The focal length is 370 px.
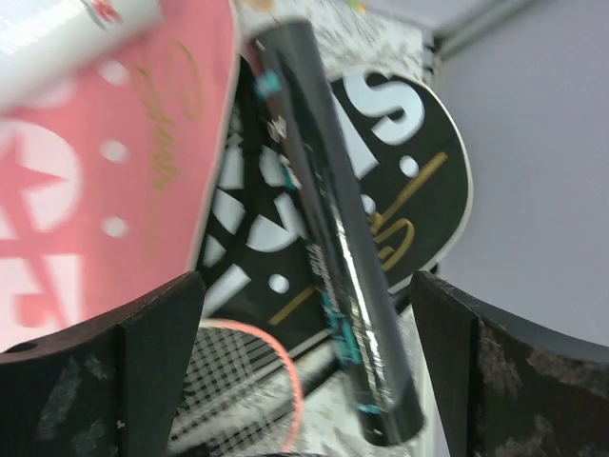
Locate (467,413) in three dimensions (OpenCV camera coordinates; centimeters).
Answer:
(4.2, 4.8, 9.7)

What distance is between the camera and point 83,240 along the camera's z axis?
11.35 inches

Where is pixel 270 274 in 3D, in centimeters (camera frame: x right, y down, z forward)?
(-3.6, 4.1, 36.1)

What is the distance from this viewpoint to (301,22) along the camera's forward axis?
312 millimetres

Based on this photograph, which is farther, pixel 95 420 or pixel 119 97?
pixel 119 97

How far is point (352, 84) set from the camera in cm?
40.2

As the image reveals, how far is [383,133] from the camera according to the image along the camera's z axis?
0.417m

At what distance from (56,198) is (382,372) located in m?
0.308

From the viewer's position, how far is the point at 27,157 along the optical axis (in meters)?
0.278

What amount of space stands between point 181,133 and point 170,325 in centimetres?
24.2

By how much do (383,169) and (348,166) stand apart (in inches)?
3.95

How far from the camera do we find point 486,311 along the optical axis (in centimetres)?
9.8

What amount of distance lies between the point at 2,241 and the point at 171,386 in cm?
24.0

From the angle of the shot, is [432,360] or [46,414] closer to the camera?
[46,414]

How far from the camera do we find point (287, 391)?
1.198 feet

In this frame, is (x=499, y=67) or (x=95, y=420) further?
(x=499, y=67)

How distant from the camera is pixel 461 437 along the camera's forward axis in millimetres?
101

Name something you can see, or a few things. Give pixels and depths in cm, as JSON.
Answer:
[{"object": "black cover", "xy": [419, 162], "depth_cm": 43.3}, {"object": "black tube", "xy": [338, 239], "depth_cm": 32.8}]
